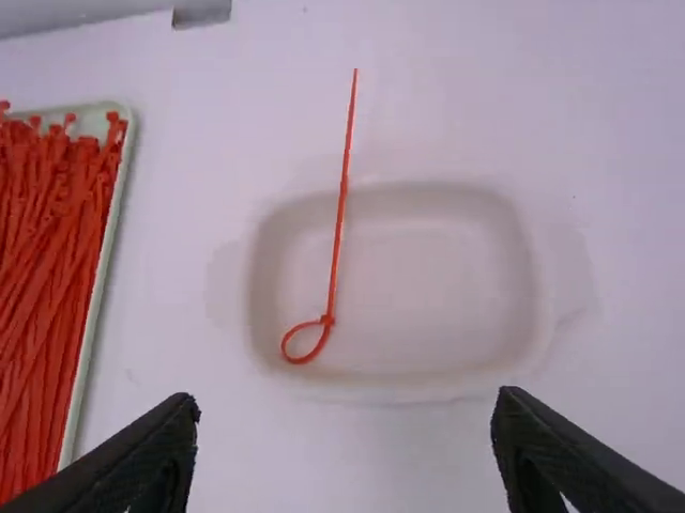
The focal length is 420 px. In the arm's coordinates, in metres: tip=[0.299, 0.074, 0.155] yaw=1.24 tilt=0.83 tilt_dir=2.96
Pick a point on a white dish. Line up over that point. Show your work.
White dish: at (524, 268)
Where the gripper would land: (397, 418)
Error right in the image ≈ 0.086 m
Error up in the image ≈ 0.088 m
Image right, in the arm's axes = (cos(yaw), sin(yaw)) = (cos(1.24), sin(1.24)) = (0.325, 0.946)
Image up, in the arm's axes = (-sin(yaw), cos(yaw)) = (-0.946, 0.325)
Move = error right × image right + error up × image up = 0.086 × (0.325, 0.946) + 0.088 × (-0.946, 0.325) = (-0.055, 0.110) m
Target = tip + move = (0.299, 0.074) + (-0.055, 0.110) = (0.244, 0.184) m
Distance to move = √((-0.055)² + 0.110²) = 0.123 m
Lined up already (within 0.02 m)? 0.123 ≥ 0.02, so no
